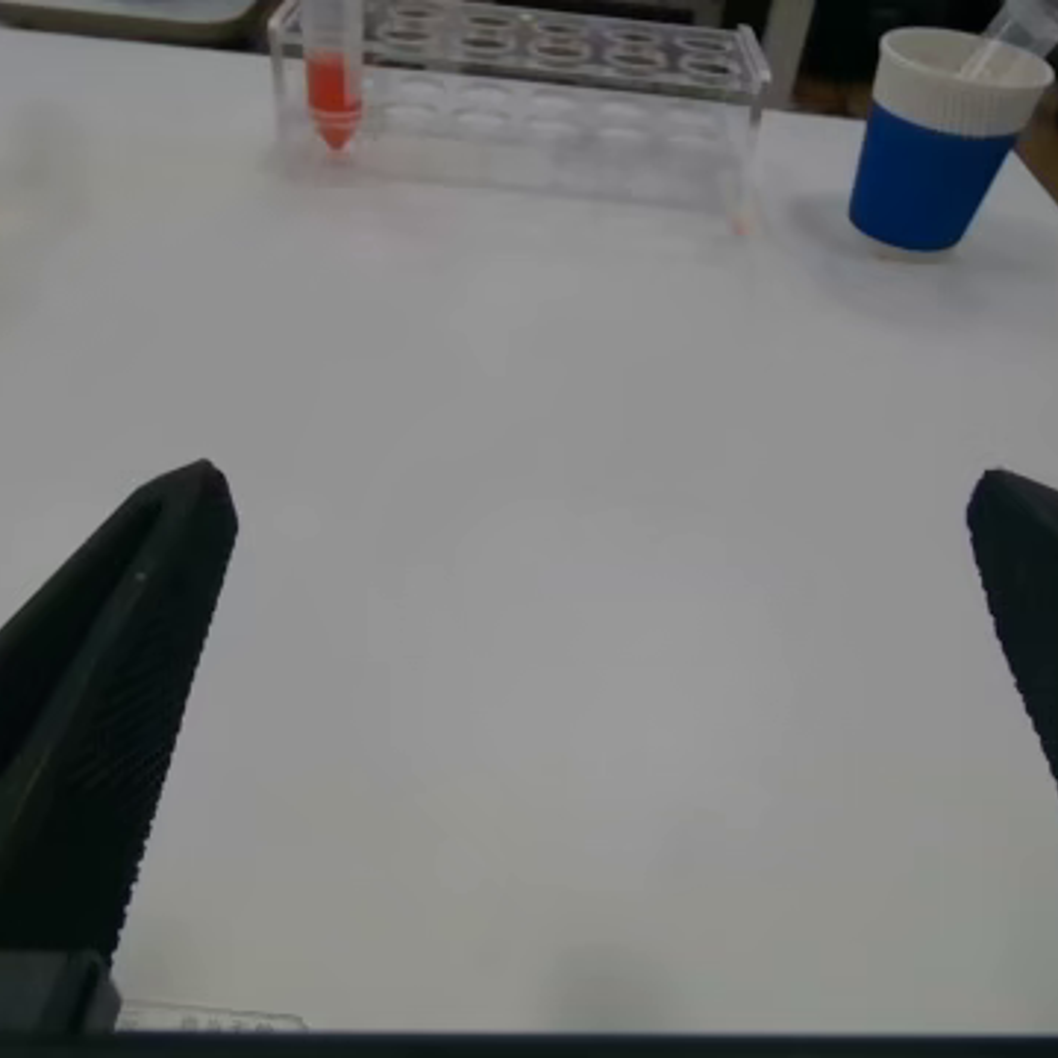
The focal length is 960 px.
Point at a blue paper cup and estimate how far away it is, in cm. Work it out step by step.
Location: (944, 127)
Opposite edges: (868, 128), (1003, 155)
Size in the image = √((1003 − 868)² + (155 − 128)²) = 138 px
Physical size ≈ 6.3 cm
Depth = focal length × physical size / size in the image = 960 × 6.3 / 138 = 43.8 cm
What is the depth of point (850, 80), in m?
2.953
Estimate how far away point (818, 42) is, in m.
2.892
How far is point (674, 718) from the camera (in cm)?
27.3
